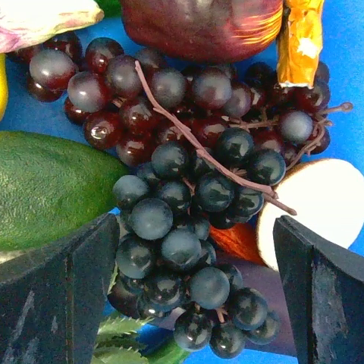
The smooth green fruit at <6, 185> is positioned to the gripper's left.
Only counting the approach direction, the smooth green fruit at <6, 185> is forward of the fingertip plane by 0.8 cm.
